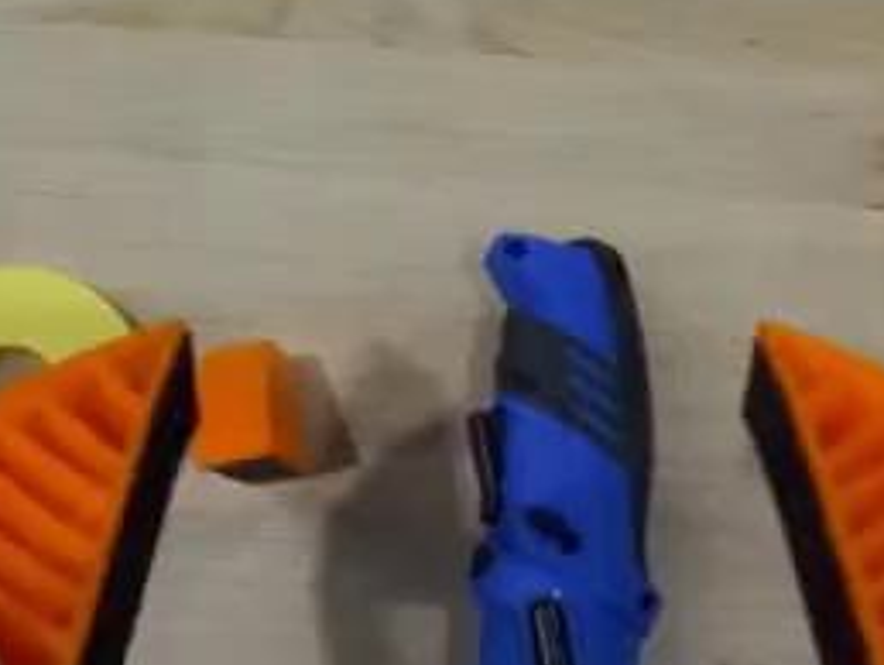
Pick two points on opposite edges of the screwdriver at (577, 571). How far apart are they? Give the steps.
Actual size ~ 5.0 cm
Edges: (470, 574), (645, 570)
Size in the image = sqrt((645 - 470)**2 + (574 - 570)**2) = 175 px
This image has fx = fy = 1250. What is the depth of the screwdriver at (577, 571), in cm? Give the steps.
Depth = focal length * actual size / size in the image = 1250 * 5.0 / 175 = 35.7 cm
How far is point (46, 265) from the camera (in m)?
0.42
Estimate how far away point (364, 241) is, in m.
0.42
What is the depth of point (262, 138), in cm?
42.6
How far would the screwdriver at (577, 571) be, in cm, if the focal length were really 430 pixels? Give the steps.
Depth = focal length * actual size / size in the image = 430 * 5.0 / 175 = 12.3 cm
